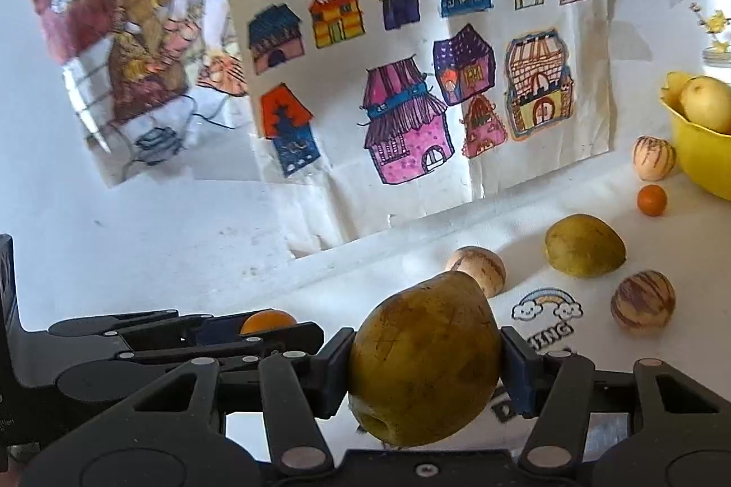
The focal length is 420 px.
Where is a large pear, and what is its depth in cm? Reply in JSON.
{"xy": [425, 366], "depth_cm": 10.9}
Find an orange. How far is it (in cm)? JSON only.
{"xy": [269, 321], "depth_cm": 22.3}
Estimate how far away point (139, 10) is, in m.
0.234
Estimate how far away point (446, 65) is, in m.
0.343
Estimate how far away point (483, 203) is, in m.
0.437
